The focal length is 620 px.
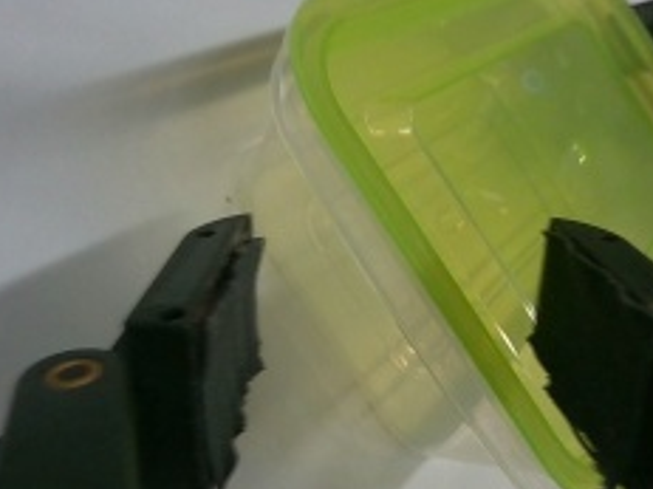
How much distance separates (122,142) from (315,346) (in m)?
0.062

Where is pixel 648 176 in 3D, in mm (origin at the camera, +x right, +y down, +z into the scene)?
(98, -21, 183)

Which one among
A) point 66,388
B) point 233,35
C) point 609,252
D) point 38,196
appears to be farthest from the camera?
point 233,35

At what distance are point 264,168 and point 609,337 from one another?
93mm

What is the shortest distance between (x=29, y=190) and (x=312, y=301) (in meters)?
0.065

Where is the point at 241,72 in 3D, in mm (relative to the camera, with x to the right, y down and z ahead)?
(-22, -45, 160)

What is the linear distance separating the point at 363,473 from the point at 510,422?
57 millimetres

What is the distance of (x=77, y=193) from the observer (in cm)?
12.4

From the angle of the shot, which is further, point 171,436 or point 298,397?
point 298,397

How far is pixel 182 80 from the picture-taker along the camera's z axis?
5.84 inches

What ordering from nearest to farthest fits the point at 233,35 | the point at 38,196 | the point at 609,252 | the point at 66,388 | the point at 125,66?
the point at 66,388, the point at 609,252, the point at 38,196, the point at 125,66, the point at 233,35

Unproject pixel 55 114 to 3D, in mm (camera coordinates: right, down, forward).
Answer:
(-56, -27, 127)

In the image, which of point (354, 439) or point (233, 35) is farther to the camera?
point (233, 35)

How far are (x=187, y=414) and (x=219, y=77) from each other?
10.4 centimetres

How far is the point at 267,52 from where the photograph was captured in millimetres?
167

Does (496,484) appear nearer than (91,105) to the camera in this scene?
No

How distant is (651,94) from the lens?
0.618 ft

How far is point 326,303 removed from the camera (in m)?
0.148

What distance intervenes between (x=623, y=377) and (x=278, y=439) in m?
0.074

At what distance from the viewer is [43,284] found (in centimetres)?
11.5

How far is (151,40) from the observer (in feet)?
0.482

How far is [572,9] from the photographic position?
183 millimetres

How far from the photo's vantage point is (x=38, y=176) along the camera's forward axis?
12.1 centimetres
